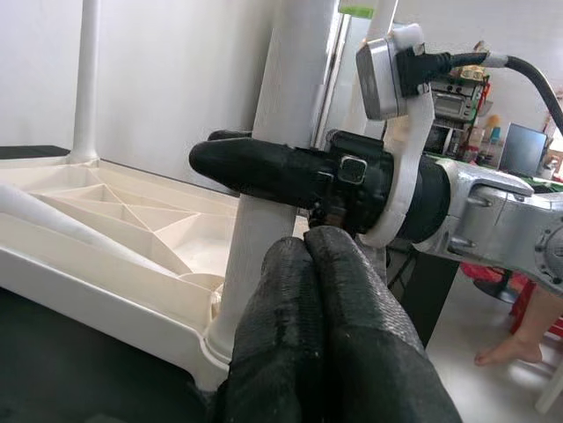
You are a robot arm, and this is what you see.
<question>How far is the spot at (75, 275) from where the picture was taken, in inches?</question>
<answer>10.2 in.</answer>
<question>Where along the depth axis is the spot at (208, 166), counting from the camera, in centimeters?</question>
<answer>Looks like 18.4 cm.</answer>
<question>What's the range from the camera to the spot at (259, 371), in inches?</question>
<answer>That's 2.5 in.</answer>
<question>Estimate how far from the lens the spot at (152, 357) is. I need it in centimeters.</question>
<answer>Estimated at 25.0 cm.</answer>
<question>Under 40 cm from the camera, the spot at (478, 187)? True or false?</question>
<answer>True</answer>
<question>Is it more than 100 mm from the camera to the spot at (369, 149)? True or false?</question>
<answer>True</answer>
